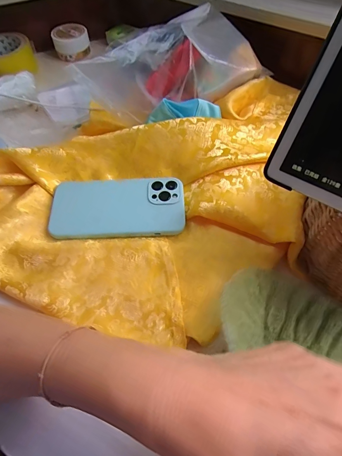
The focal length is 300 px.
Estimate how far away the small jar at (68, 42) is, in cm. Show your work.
Edge pixels: (52, 41), (90, 41)
Physical size across the view ≈ 7.2 cm
Size in the image = 90 − 52 = 38 px
Distance = focal length × physical size ÷ size in the image = 300 × 7.2 ÷ 38 = 56.8 cm
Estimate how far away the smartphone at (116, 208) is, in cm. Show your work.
Edge pixels: (50, 212), (184, 206)
Physical size across the view ≈ 16.8 cm
Size in the image = √((184 − 50)² + (212 − 206)²) = 134 px
Distance = focal length × physical size ÷ size in the image = 300 × 16.8 ÷ 134 = 37.6 cm
